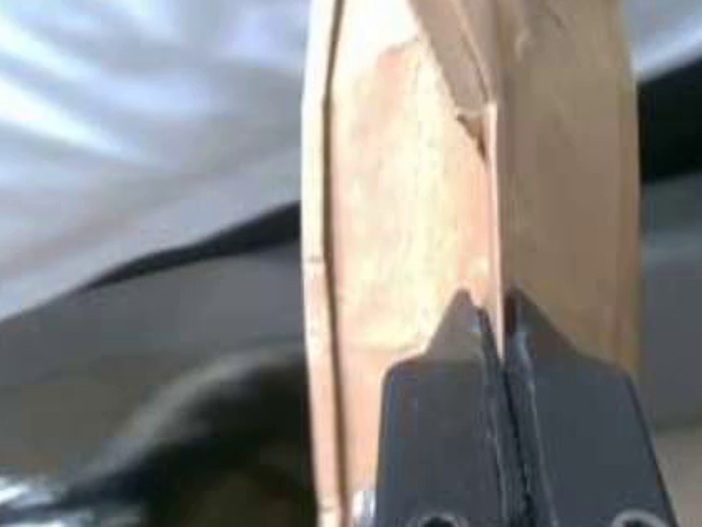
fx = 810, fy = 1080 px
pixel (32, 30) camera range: 52.3 centimeters.
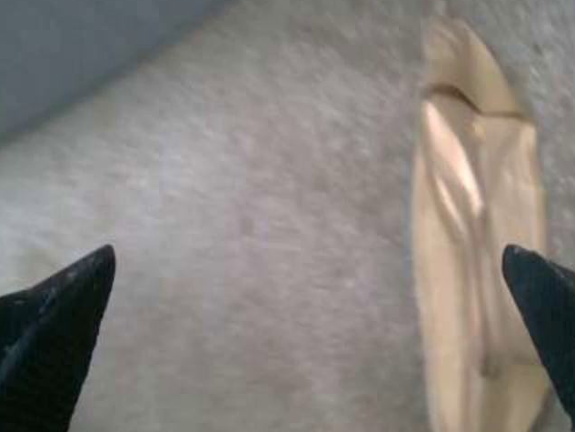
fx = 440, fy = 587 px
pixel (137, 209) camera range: 34.2 centimeters.
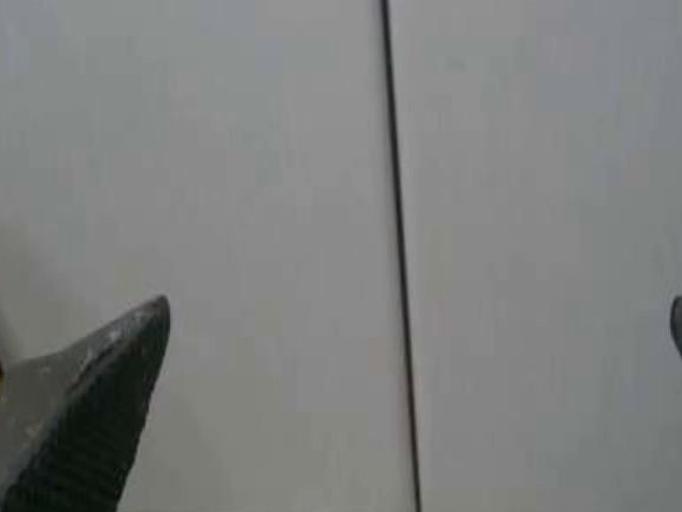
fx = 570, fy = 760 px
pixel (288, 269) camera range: 66.1 centimeters.
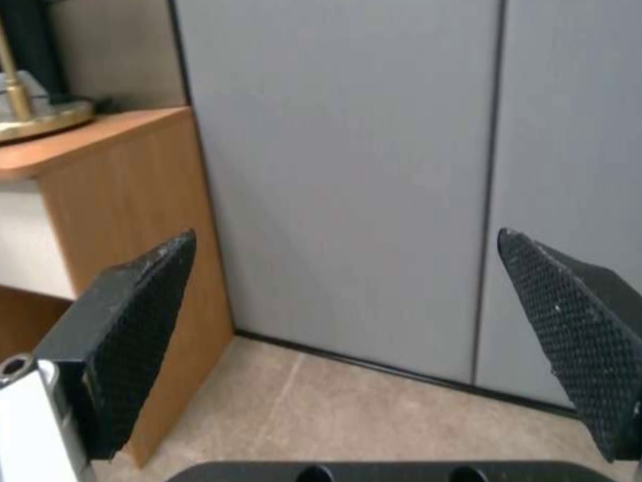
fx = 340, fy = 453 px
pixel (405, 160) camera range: 57.7 centimeters.
